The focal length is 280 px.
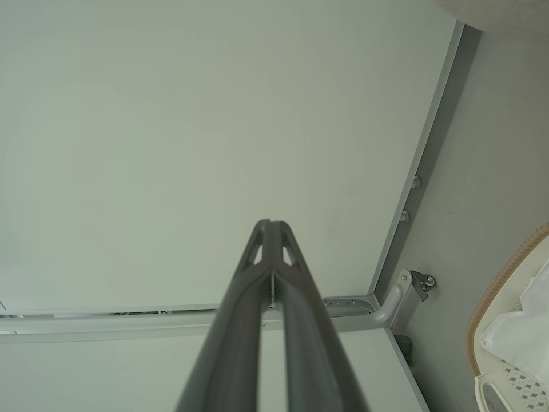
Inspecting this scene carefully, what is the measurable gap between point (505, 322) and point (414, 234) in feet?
1.38

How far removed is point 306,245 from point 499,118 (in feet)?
1.67

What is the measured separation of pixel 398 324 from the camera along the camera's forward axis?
2.958 ft

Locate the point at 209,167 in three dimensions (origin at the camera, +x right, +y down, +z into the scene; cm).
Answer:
(-14.8, -8.8, 63.6)

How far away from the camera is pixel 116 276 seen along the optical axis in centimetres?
76.5

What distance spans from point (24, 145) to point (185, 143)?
327 millimetres

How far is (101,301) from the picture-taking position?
811mm

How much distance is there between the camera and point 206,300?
0.86 m

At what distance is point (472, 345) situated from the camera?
0.43 meters

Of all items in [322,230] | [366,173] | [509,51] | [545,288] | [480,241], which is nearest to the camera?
[545,288]

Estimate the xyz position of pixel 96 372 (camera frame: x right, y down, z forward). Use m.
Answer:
(-0.433, 0.408, 0.654)

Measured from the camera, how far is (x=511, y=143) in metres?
0.51

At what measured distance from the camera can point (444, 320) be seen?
27.41 inches

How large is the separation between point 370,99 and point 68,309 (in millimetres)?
1006

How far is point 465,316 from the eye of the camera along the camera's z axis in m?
0.63

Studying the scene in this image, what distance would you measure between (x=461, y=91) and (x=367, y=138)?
22.7cm

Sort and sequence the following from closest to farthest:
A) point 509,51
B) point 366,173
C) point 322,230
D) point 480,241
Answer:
point 509,51, point 480,241, point 366,173, point 322,230

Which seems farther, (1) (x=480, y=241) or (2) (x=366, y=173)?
(2) (x=366, y=173)

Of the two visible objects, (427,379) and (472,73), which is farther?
(427,379)

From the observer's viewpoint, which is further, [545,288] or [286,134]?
[286,134]

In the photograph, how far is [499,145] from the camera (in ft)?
1.76

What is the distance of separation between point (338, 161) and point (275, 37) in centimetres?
29.6

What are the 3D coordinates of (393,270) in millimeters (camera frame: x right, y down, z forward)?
(383, 210, 919)
